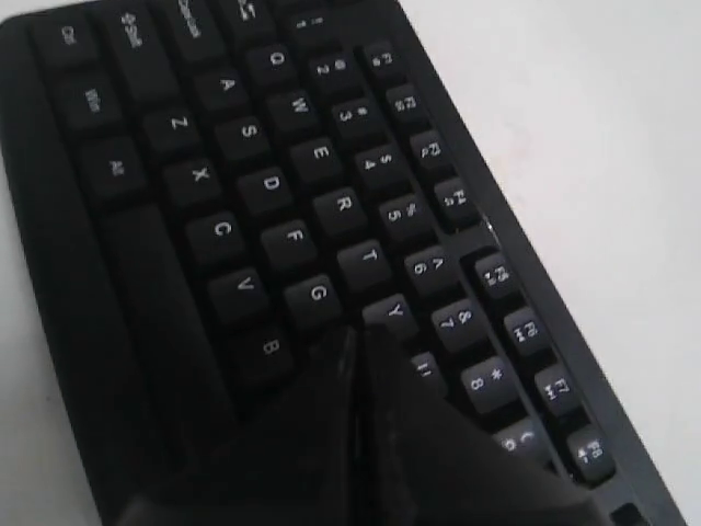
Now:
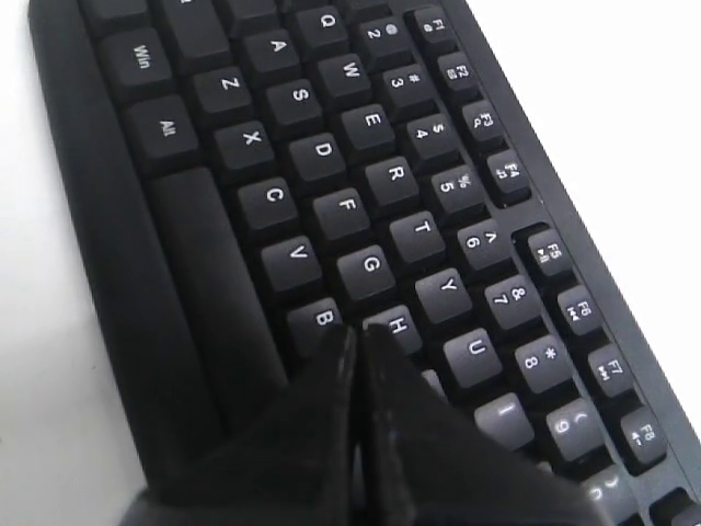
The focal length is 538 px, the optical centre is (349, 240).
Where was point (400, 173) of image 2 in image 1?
[348, 204]
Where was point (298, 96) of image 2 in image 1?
[247, 133]
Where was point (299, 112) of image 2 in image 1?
[247, 148]
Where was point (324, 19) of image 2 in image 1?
[274, 57]
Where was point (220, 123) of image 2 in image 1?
[169, 161]
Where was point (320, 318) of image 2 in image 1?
[266, 347]
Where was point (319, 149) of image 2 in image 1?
[267, 183]
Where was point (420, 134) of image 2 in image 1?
[367, 165]
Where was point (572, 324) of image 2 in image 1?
[518, 346]
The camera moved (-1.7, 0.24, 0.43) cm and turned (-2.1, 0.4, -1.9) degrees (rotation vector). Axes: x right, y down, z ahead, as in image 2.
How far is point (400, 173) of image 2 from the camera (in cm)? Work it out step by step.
Match in image 1: (348, 204)
Lens distortion: small
Without the rotation = (348, 204) rotated by (2.1, -0.4, 1.9) degrees = (346, 184)
Disparity in x = 346 − 400 = -54 px
Pixels from centre = 346 − 349 = -3 px
Depth = (focal length × move right − pixels from centre × move ahead) / disparity = (538 × (-1.7) − (-3) × 0.43) / (-54) = (-914.6 − (-1.29)) / (-54) = -913.31 / (-54) = 16.9 cm
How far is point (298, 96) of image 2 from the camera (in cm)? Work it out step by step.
Match in image 1: (247, 133)
Lens distortion: small
Without the rotation = (247, 133) rotated by (2.1, -0.4, 1.9) degrees = (246, 109)
Disparity in x = 246 − 298 = -52 px
Pixels from centre = 246 − 349 = -103 px
Depth = (focal length × move right − pixels from centre × move ahead) / disparity = (538 × (-1.7) − (-103) × 0.43) / (-52) = (-914.6 − (-44.29)) / (-52) = -870.31 / (-52) = 16.7 cm
